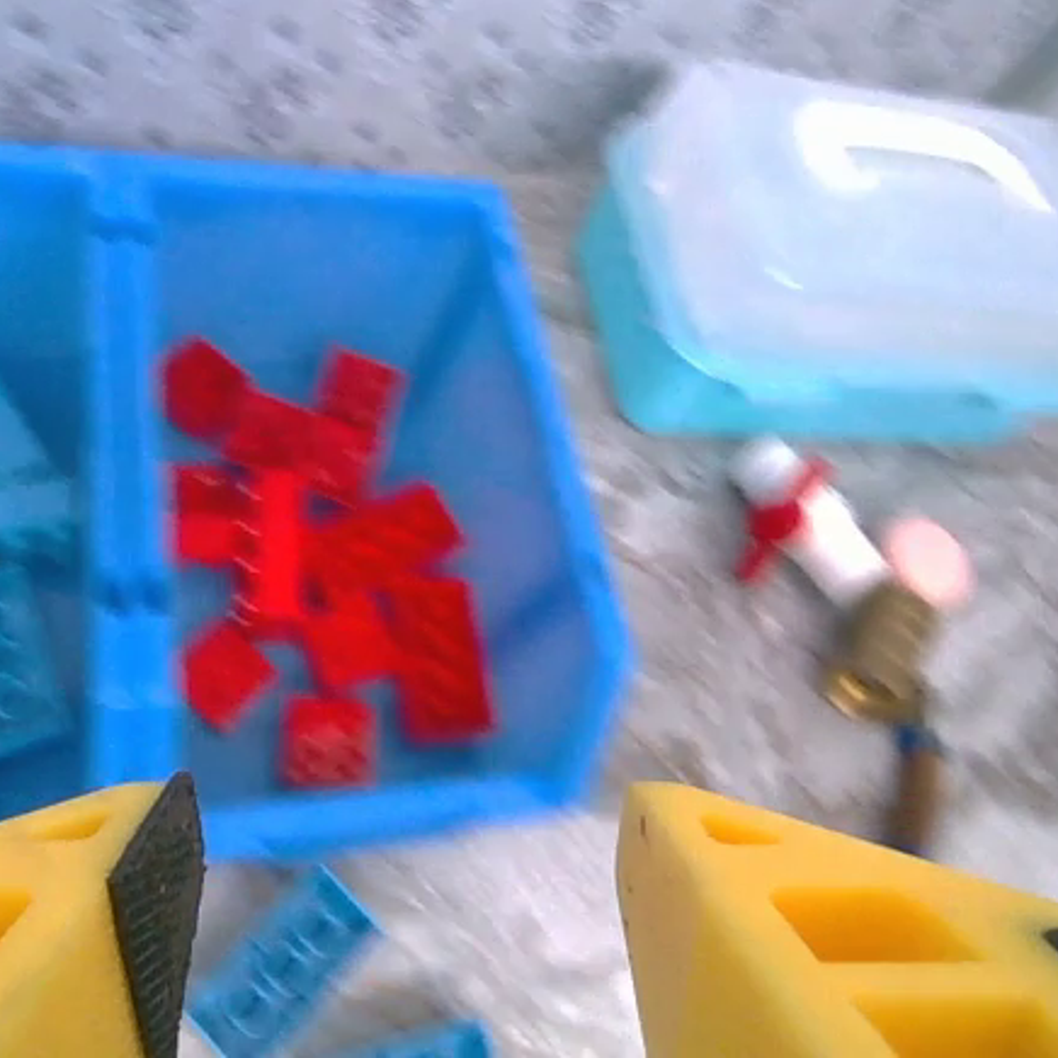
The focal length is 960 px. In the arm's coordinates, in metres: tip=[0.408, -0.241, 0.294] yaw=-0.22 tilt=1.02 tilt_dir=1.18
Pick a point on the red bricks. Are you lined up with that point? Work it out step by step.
Red bricks: at (331, 576)
Spot straight below the gripper: (187, 996)
Error right in the picture ≈ 0.039 m
Error up in the picture ≈ 0.148 m
Picture right, in the arm's axes = (cos(yaw), sin(yaw)) = (cos(-0.22), sin(-0.22)) = (0.976, -0.218)
Picture up, in the arm's axes = (-sin(yaw), cos(yaw)) = (0.218, 0.976)
Move = error right × picture right + error up × picture up = 0.039 × (0.976, -0.218) + 0.148 × (0.218, 0.976) = (0.070, 0.136) m
Target = tip + move = (0.408, -0.241) + (0.070, 0.136) = (0.478, -0.105) m
Length of the move = √(0.070² + 0.136²) = 0.153 m
Lined up (within 0.02 m)? 0.153 ≥ 0.02, so no
